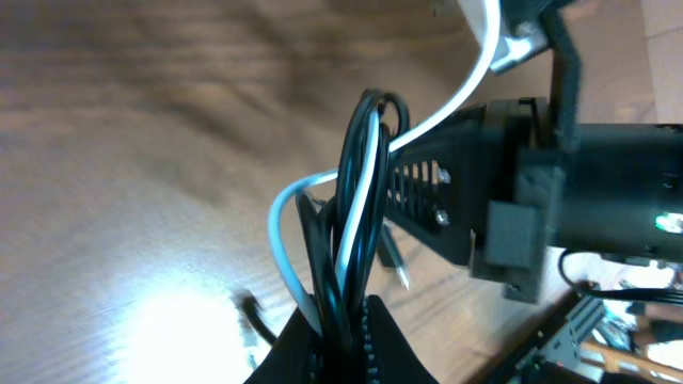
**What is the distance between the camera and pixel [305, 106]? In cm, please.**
29.9 centimeters

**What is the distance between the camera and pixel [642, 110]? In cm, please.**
64.0 centimeters

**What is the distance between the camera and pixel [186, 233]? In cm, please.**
25.3 centimeters

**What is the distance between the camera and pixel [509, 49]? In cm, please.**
13.3 centimeters

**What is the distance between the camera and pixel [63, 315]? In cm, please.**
21.7 centimeters

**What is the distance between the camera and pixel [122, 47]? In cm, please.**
23.2 centimeters

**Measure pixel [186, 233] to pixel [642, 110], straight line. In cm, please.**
79.8 centimeters

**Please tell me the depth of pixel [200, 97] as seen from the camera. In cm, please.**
25.7 centimeters

